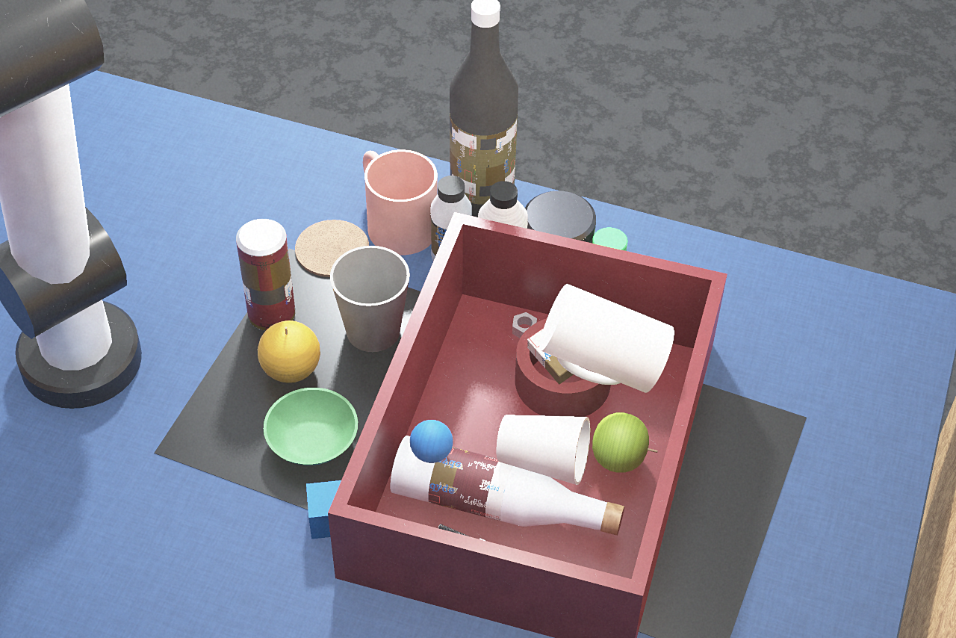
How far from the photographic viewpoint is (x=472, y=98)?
1.719 metres

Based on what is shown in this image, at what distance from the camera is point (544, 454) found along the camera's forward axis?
1542 millimetres

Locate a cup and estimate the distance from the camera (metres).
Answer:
(370, 285), 1.754 metres

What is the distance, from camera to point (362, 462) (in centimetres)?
151.0

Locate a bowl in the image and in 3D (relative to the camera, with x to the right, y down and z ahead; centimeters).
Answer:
[311, 426], at (-17.6, 11.3, 167.7)

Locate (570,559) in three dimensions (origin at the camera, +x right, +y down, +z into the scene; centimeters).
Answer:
(9.2, 23.9, 158.1)

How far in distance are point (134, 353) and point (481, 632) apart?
1.600 feet

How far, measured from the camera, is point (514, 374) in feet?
5.663

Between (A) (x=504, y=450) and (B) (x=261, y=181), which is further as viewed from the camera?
(B) (x=261, y=181)

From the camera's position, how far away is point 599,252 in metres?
1.684

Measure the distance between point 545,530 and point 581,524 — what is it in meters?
0.046

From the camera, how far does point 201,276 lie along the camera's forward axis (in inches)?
71.44

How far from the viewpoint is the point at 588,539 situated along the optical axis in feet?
5.233

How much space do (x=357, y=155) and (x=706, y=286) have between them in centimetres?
50.1

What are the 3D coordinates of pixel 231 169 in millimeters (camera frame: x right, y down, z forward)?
(-298, -182, 1924)

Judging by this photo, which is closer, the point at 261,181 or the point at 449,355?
the point at 449,355

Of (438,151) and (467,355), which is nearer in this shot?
(467,355)

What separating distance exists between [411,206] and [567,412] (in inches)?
11.76

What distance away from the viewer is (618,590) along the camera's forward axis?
4.685 ft
